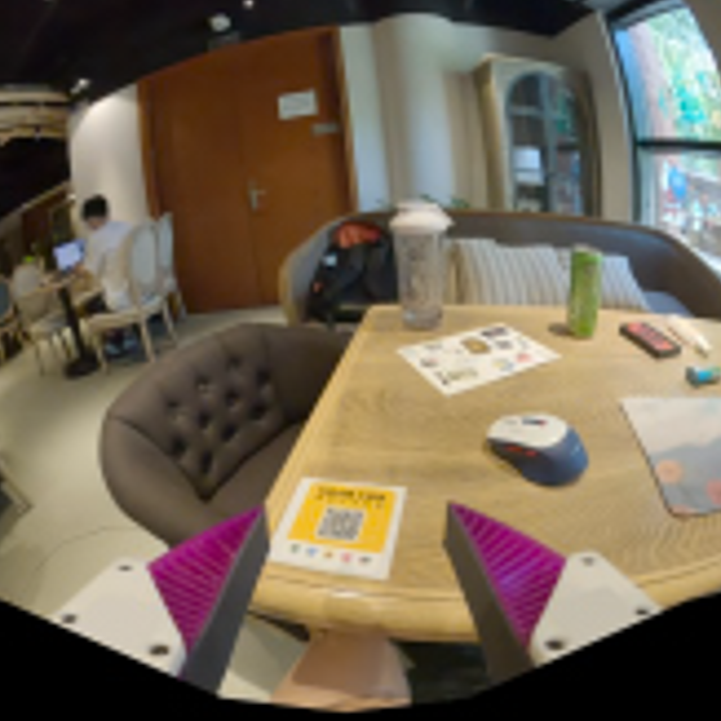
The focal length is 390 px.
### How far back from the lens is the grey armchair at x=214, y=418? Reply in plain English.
Roughly 30.5 in.

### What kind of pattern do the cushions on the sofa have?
The cushions have a striped pattern in pale, neutral tones.

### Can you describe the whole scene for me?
This looks like a café or lounge, with a wooden table in front holding a computer mouse, printed sheets, a clear tumbler, a green can-shaped item and a few other small things. A dark tufted armchair and a curved sofa sit around the table, and a brown door is in the wall behind. In the background on the left, a person in a white top sits at another table with a laptop, while a large window on the right shows greenery outside.

